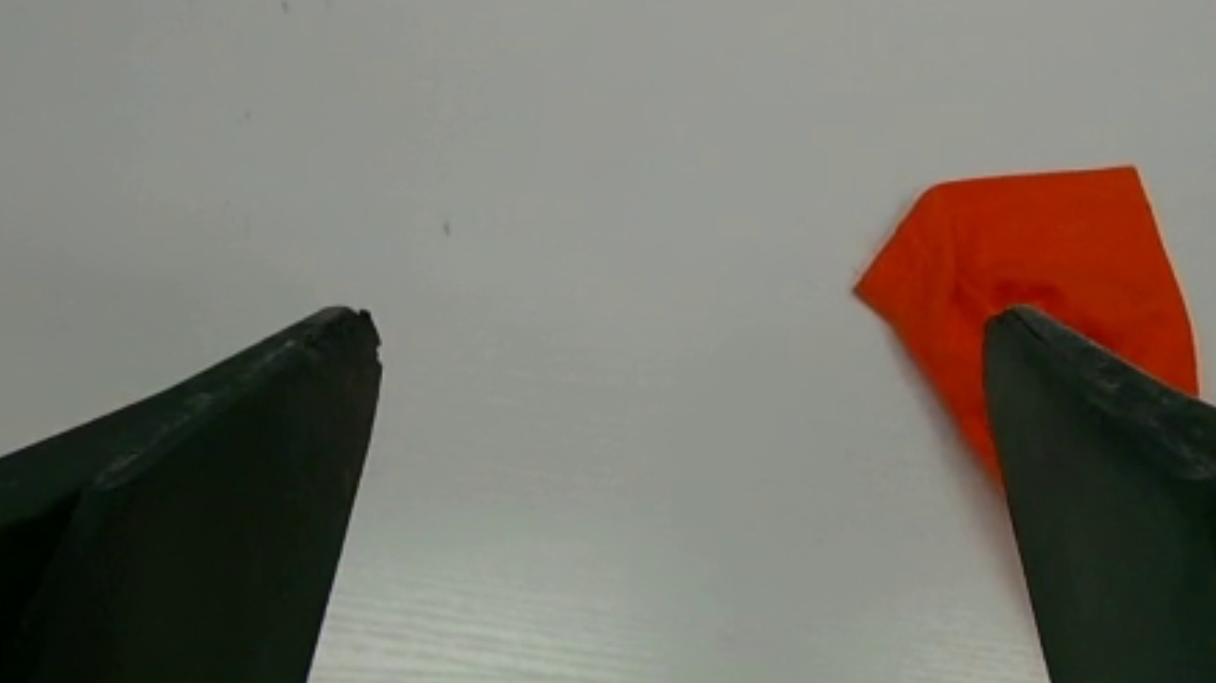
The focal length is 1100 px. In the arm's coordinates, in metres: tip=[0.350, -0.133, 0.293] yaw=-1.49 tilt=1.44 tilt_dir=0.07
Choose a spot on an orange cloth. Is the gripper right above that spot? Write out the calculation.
Orange cloth: at (1066, 246)
Spot straight below the gripper: (637, 665)
Gap right in the image: about 0.179 m
Gap up in the image: about 0.169 m
Image right, in the arm's axes = (cos(yaw), sin(yaw)) = (cos(-1.49), sin(-1.49)) = (0.081, -0.997)
Image up, in the arm's axes = (-sin(yaw), cos(yaw)) = (0.997, 0.081)
Move = gap right * image right + gap up * image up = 0.179 * (0.081, -0.997) + 0.169 * (0.997, 0.081) = (0.183, -0.165) m
New position = tip + move = (0.350, -0.133) + (0.183, -0.165) = (0.533, -0.298) m
Distance to move = sqrt(0.183^2 + (-0.165)^2) = 0.246 m
Lined up (within 0.02 m)? 0.246 >= 0.02, so no
